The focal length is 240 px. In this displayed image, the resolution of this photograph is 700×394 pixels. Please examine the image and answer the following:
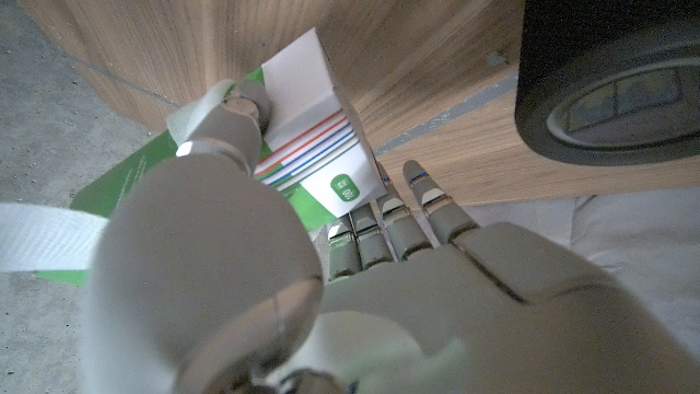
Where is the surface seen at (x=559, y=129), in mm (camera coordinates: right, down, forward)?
(99, -31, 113)

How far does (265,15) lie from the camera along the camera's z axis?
0.22 meters

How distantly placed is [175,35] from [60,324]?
63.7cm

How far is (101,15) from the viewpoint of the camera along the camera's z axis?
0.28 metres

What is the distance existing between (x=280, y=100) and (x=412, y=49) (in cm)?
15.8

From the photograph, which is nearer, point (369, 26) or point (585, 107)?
point (585, 107)

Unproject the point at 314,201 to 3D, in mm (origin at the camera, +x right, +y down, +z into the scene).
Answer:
(-17, -1, 134)

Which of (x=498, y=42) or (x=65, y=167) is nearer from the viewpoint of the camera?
(x=498, y=42)

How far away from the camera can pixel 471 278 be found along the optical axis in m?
0.06

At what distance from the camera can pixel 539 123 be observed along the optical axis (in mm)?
110

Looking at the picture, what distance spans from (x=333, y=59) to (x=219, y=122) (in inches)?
7.90

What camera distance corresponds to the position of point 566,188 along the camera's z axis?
13.74 inches

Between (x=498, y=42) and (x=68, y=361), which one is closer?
(x=498, y=42)

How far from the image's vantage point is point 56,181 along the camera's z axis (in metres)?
0.54

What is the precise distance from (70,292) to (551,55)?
33.32 inches

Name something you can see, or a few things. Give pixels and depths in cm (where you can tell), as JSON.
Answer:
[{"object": "white bandage strip", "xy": [44, 234]}, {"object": "green box", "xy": [290, 136], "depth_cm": 10.4}]

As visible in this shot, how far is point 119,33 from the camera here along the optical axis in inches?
11.76

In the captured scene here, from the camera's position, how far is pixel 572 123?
0.353ft
